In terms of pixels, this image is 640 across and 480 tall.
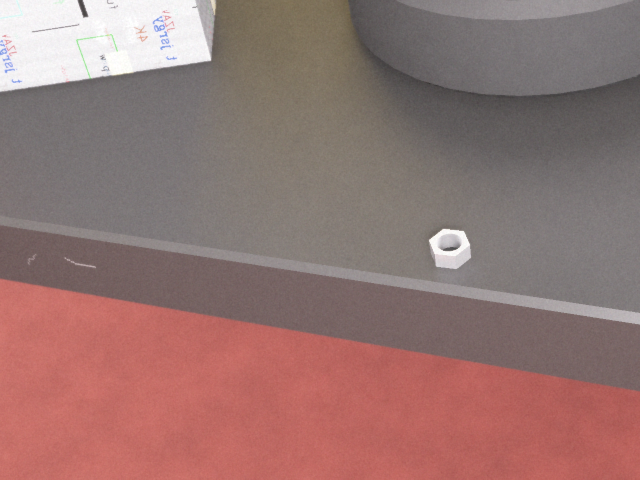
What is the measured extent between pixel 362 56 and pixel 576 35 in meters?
0.079

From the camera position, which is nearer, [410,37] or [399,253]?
[399,253]

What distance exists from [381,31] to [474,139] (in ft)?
0.162

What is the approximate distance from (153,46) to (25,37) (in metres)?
0.043

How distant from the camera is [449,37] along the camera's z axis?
13.27 inches

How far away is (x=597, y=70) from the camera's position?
336 millimetres

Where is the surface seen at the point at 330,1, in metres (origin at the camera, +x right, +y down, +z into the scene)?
(0.004, -0.086, 0.406)

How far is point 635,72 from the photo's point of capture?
34.0cm

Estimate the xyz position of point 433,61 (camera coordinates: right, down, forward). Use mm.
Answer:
(35, -55, 347)

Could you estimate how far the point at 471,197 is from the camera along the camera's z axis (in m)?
0.319

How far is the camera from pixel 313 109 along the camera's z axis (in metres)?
0.361

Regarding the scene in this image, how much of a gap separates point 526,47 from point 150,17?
0.127 meters

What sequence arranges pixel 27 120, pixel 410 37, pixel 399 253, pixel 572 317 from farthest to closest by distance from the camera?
pixel 27 120, pixel 410 37, pixel 399 253, pixel 572 317

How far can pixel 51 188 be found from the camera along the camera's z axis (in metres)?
0.352

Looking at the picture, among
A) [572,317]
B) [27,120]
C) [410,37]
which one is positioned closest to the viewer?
[572,317]

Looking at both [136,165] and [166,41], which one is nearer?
[136,165]

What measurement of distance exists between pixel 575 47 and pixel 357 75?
75 millimetres

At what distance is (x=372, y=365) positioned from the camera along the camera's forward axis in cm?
121.7

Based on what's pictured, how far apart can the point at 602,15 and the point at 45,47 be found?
0.606ft

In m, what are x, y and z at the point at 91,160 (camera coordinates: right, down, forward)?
(-0.073, -0.025, 0.360)

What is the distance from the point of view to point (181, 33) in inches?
15.03

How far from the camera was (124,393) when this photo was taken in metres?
1.244

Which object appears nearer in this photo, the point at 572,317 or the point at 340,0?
the point at 572,317
